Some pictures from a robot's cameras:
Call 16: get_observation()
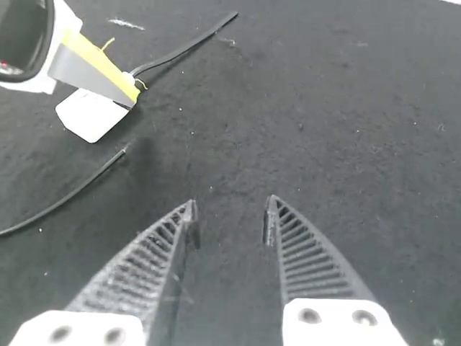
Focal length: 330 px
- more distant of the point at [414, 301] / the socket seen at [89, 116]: The socket seen at [89, 116]
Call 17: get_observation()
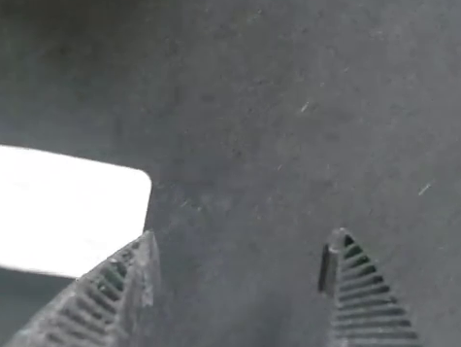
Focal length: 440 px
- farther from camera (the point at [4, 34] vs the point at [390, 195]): The point at [390, 195]
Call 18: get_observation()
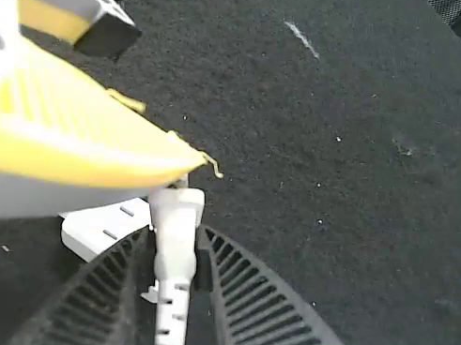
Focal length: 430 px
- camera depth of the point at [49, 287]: 16.3cm
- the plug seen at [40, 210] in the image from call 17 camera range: 12.2cm
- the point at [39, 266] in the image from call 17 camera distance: 12.2cm
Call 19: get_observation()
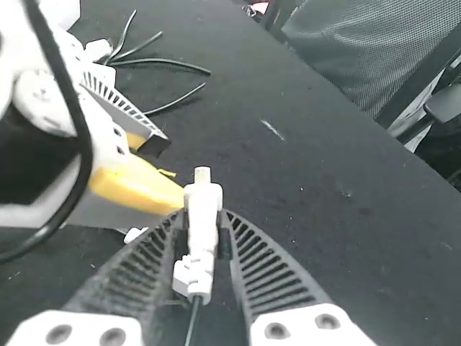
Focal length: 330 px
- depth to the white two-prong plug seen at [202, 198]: 12.0cm
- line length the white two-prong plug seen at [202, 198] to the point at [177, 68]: 26.9cm
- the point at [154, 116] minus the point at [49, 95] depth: 20.8cm
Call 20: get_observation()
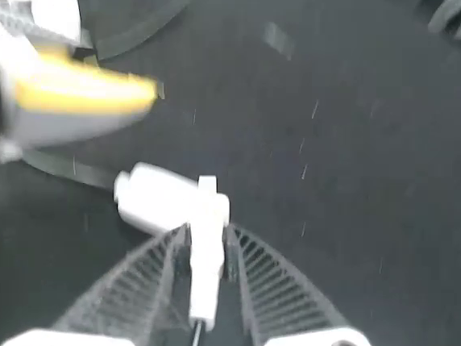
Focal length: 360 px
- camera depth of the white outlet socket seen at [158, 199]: 21.1cm
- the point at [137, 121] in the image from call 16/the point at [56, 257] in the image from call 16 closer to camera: The point at [56, 257] in the image from call 16
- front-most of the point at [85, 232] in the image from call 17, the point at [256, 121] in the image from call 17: The point at [85, 232] in the image from call 17
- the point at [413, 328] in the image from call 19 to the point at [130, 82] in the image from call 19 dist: 31.9cm
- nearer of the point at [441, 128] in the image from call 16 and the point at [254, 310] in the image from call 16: The point at [254, 310] in the image from call 16
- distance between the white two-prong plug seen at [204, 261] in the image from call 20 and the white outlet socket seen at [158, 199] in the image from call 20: 10.7cm
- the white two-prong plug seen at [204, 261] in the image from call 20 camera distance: 11.0cm
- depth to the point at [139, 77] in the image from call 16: 26.2cm
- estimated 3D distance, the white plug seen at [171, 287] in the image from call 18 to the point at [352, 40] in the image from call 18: 28.0cm
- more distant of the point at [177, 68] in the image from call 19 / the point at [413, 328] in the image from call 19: The point at [177, 68] in the image from call 19
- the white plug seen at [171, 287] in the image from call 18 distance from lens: 10.5cm
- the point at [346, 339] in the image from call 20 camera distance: 7.6cm
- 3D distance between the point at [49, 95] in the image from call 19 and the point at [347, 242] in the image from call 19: 25.7cm
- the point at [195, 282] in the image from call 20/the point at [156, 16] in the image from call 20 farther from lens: The point at [156, 16] in the image from call 20
